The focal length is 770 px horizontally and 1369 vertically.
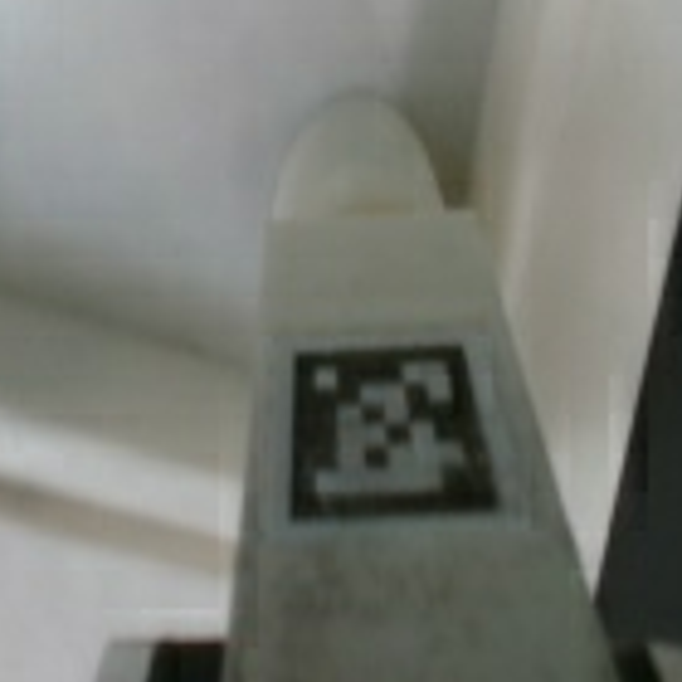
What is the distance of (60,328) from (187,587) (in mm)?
39

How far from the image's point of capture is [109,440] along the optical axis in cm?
13.2

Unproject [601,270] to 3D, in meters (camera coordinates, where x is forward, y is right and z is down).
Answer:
(0.122, 0.042, -0.006)

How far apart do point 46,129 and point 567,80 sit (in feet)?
0.303

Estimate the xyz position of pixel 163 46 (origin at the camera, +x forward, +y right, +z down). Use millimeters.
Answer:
(139, -32, -30)

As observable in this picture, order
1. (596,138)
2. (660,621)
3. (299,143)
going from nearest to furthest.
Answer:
(596,138) < (299,143) < (660,621)

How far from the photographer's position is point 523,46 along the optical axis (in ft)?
0.397

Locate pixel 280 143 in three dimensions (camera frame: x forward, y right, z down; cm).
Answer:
(14.4, -1.1, -2.1)

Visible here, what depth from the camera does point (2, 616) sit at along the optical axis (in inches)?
5.32

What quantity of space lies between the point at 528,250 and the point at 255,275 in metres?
0.054

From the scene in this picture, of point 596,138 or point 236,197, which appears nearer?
point 596,138

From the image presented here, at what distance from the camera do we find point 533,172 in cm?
11.9

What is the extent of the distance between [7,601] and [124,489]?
24mm

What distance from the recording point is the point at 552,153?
118mm

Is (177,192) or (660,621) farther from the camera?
(660,621)

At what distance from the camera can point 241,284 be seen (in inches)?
5.88

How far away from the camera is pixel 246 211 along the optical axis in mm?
146

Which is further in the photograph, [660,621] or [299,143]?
[660,621]

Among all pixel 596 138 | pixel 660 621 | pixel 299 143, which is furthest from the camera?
pixel 660 621

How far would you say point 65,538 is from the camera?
0.436 ft

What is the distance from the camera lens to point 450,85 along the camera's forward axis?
14.2 centimetres

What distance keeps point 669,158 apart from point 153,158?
0.293 ft
